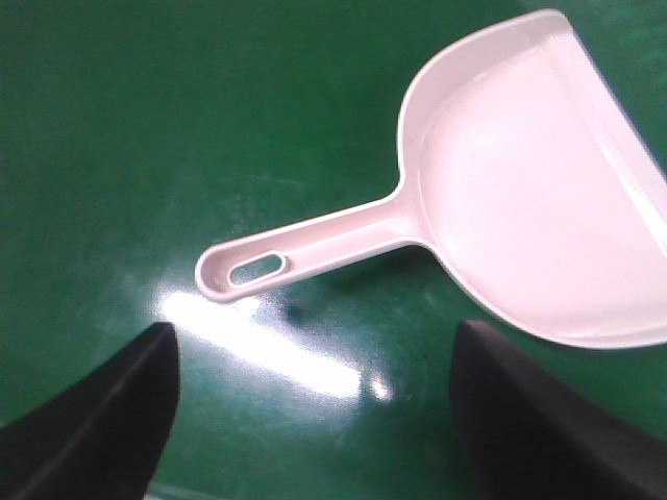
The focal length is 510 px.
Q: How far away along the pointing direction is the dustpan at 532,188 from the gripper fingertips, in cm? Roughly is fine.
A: ~23 centimetres
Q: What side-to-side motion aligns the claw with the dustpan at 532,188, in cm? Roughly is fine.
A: Right 15 centimetres
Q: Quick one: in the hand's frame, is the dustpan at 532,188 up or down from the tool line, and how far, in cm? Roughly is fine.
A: Down 3 centimetres
